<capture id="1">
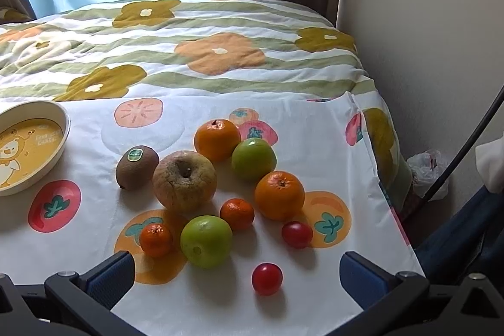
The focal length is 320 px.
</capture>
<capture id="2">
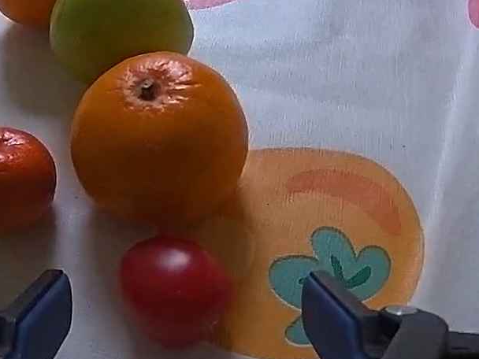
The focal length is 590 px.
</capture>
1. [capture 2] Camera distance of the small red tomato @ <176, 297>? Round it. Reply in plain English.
Seen from the camera, the small red tomato @ <176, 297> lies at a depth of 16 centimeters.
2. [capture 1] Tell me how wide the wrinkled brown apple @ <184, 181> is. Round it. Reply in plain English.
The true width of the wrinkled brown apple @ <184, 181> is 7 centimeters.
